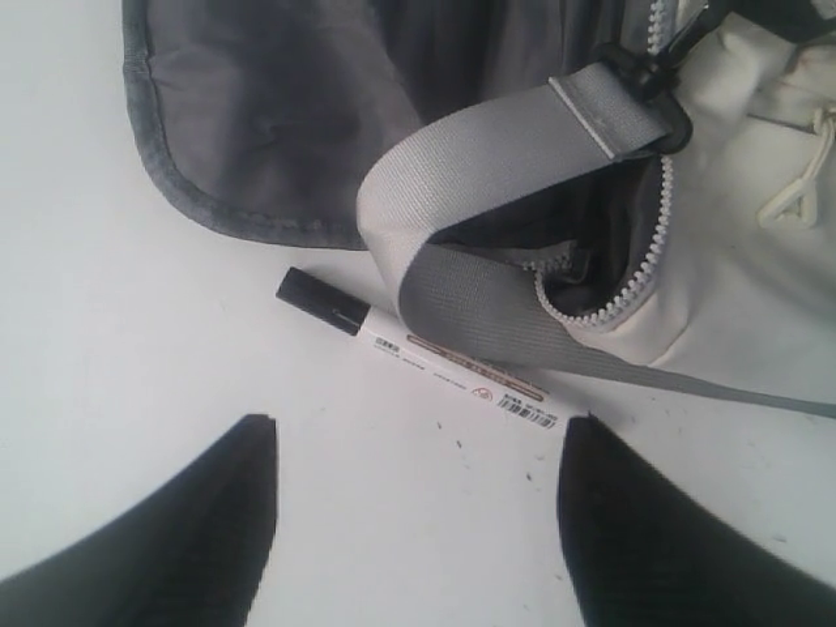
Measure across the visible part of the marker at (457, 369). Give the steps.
Physical size ≈ 12.0 cm
Endpoints: (283, 284), (558, 419)
Size in the image = √((558 − 283)² + (419 − 284)²) = 306 px
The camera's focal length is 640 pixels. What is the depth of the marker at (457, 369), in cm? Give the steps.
Depth = focal length × physical size / size in the image = 640 × 12.0 / 306 = 25.1 cm
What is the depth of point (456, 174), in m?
0.20
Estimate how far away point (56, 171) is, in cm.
24.0
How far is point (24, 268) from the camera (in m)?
0.23
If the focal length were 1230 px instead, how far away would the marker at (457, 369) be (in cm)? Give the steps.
Depth = focal length × physical size / size in the image = 1230 × 12.0 / 306 = 48.2 cm
